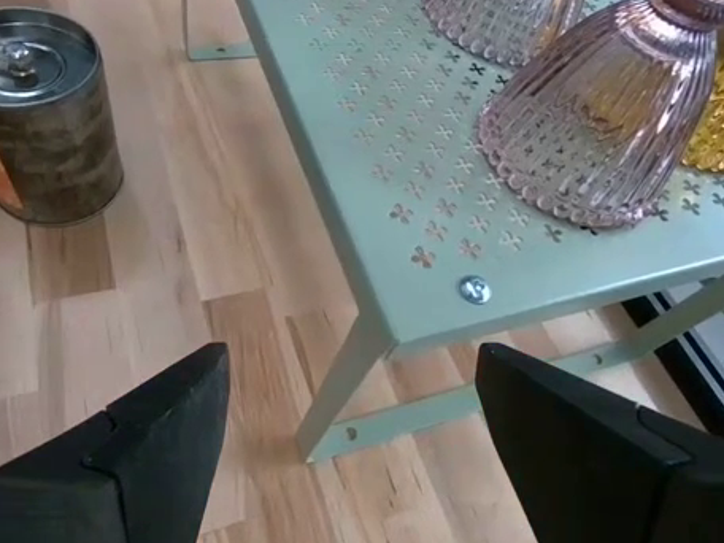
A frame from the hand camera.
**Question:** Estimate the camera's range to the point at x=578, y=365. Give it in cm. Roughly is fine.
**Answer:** Roughly 33 cm

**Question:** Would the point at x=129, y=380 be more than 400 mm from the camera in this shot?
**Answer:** Nope

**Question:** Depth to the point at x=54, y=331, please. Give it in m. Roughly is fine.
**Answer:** Roughly 0.26 m

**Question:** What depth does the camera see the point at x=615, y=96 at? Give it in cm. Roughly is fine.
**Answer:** Roughly 16 cm

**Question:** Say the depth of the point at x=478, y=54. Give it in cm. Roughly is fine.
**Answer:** Roughly 21 cm

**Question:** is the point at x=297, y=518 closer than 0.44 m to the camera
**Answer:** Yep

